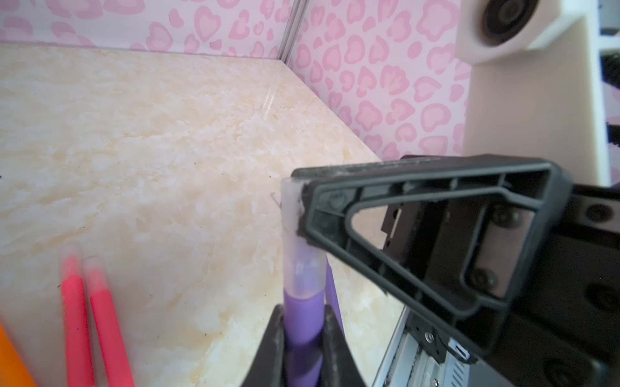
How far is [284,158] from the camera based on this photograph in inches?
18.43

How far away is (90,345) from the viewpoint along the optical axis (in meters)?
0.194

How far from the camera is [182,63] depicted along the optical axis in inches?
19.95

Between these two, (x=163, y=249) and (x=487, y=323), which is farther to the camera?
(x=163, y=249)

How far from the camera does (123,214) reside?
0.273m

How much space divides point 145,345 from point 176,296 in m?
0.047

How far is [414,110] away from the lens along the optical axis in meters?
0.618

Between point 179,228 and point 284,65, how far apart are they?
65.6 cm

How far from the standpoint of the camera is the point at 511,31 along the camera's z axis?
0.279 ft

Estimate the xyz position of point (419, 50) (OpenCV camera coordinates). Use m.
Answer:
(0.306, -0.348, 0.565)

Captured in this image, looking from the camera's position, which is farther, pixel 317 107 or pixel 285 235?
pixel 317 107

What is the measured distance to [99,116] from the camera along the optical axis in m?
0.337

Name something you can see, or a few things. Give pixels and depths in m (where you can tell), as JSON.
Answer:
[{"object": "purple pen", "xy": [303, 301], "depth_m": 0.069}, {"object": "clear pen cap", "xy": [299, 264]}]

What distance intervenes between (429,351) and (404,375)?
6.0cm

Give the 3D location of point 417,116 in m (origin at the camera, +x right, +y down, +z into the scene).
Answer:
(0.330, -0.203, 0.617)

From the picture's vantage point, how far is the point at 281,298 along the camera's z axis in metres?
0.296

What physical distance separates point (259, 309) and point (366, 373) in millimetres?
164
